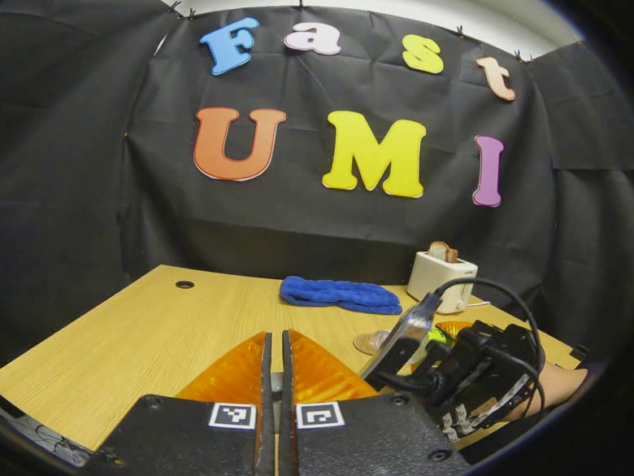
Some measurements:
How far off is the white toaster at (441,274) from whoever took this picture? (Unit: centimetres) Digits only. 65.1
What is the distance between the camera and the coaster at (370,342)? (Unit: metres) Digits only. 0.482
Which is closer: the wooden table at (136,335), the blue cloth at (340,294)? wooden table
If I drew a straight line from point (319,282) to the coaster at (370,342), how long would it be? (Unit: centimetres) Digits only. 27.3
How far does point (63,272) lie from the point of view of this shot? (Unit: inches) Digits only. 19.6
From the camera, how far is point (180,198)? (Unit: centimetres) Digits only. 75.6
